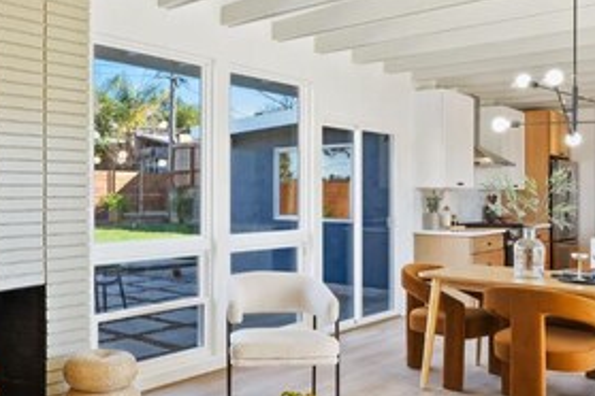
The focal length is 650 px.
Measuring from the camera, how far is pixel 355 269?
6.29 m

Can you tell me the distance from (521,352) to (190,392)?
200 cm

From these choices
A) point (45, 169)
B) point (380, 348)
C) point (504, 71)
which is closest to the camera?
point (45, 169)

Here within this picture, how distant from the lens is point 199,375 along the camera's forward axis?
4.57 m

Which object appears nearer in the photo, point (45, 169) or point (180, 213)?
point (45, 169)

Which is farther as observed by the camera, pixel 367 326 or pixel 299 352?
pixel 367 326

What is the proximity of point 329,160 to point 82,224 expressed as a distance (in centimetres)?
289

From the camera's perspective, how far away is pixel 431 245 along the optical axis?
7.10 m

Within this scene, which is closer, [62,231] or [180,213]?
[62,231]

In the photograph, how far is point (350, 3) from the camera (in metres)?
4.64

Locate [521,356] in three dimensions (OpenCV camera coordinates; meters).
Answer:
(1.22, 0.89, 3.84)

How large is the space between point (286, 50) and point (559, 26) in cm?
199

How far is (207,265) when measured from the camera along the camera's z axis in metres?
4.70

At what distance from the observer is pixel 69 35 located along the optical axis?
142 inches

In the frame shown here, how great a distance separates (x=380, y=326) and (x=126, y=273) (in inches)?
120

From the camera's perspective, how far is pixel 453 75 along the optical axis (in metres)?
6.83

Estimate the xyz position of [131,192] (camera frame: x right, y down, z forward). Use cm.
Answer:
(-110, -3, 415)

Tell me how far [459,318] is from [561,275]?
2.37 ft

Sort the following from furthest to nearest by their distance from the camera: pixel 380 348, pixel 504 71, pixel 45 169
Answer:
pixel 504 71, pixel 380 348, pixel 45 169

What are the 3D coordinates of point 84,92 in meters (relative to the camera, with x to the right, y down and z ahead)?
(-1.26, -0.62, 3.68)

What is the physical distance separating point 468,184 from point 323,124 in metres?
2.34

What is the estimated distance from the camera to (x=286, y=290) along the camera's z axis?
13.7 feet

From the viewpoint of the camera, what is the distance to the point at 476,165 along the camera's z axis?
7848 millimetres
